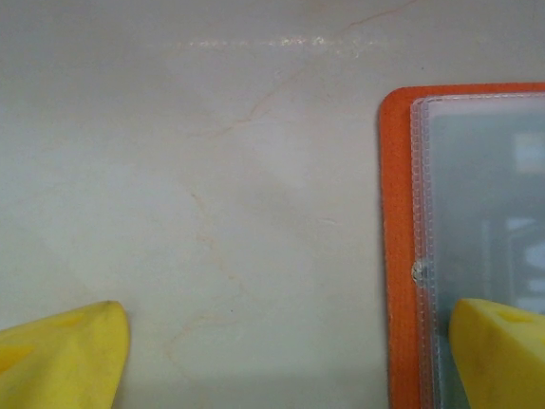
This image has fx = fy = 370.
Operator: Could you estimate how far the card holder seen at (x=397, y=238) is from the camera? Answer in a sentence.
Robot: I'd say 4.0 inches.
Operator: quick check: the card holder seen at (x=397, y=238) left or right of the tool tip
Tell me briefly.
Robot: Should be right.
Operator: What vertical offset, in the gripper frame, lies between the card holder seen at (x=397, y=238) and the gripper's approach axis? Answer in a sentence.
Robot: Moving 0.5 inches up aligns it.
